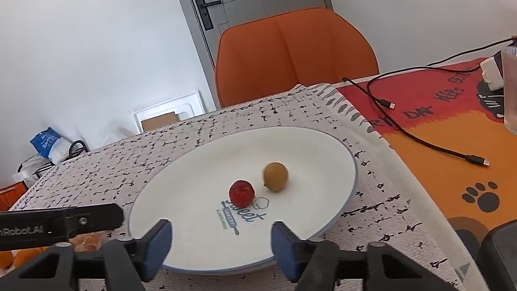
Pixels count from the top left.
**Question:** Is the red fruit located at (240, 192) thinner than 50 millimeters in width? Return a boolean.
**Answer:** true

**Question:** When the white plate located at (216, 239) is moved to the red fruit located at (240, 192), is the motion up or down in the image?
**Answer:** up

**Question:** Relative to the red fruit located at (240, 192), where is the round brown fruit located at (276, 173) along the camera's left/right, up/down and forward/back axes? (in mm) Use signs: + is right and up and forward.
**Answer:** +33, +18, -1

